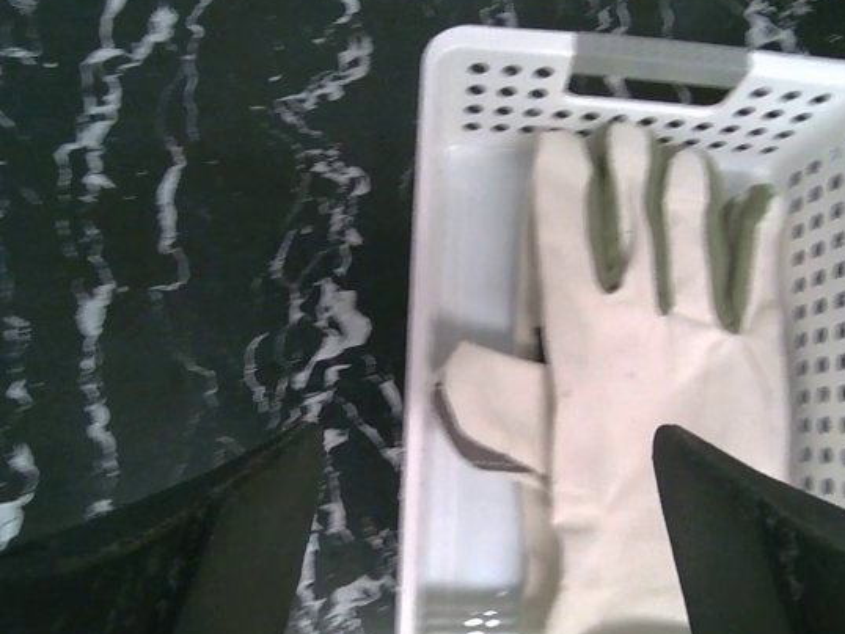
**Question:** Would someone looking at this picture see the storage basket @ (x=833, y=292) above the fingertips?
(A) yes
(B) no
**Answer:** A

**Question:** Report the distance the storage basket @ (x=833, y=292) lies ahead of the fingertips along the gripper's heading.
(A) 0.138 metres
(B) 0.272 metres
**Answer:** A

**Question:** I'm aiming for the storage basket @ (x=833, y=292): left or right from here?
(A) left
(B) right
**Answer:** B

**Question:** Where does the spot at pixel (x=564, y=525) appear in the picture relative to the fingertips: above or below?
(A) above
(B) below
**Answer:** B

